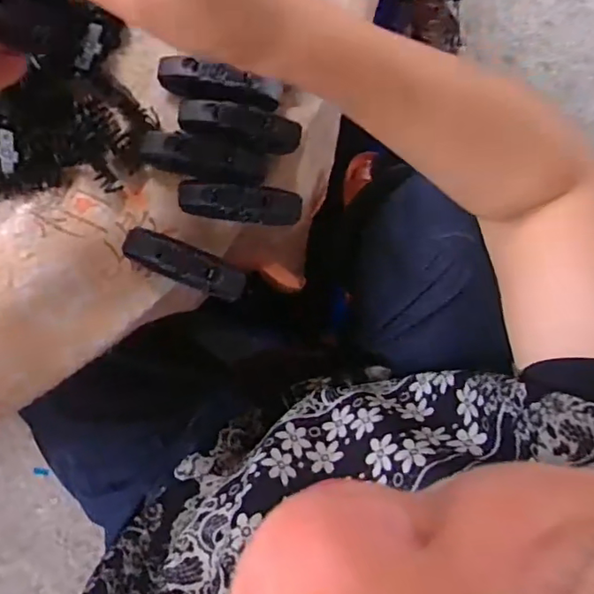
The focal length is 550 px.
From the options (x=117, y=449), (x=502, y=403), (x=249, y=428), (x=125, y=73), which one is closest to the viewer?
(x=502, y=403)

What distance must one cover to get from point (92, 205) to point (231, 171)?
0.279 ft

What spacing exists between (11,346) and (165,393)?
230 mm

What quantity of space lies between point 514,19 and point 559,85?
0.149m

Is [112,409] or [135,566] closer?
[135,566]

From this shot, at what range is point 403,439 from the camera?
33.2cm

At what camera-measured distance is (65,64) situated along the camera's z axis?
31.7cm

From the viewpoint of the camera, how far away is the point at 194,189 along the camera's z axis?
32.8cm

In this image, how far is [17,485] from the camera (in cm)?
101.6

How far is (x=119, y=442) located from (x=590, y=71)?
1016mm

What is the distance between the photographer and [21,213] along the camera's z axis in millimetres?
326

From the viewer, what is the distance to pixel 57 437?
0.541 metres

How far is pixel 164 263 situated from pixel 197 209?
0.037m

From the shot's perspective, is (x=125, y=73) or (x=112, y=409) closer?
(x=125, y=73)

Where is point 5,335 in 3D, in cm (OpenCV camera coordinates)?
(-16.7, 2.2, 32.1)

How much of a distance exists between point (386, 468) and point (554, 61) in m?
0.978

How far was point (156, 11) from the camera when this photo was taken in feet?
0.757

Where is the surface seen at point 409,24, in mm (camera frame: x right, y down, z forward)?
(151, -362, 734)

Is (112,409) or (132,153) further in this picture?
(112,409)

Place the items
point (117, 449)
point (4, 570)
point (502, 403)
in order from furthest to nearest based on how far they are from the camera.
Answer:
point (4, 570)
point (117, 449)
point (502, 403)

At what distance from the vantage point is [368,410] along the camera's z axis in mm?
373

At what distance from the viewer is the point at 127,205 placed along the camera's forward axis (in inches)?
13.20

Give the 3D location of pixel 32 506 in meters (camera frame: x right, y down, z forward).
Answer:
(-0.487, 0.387, 1.017)
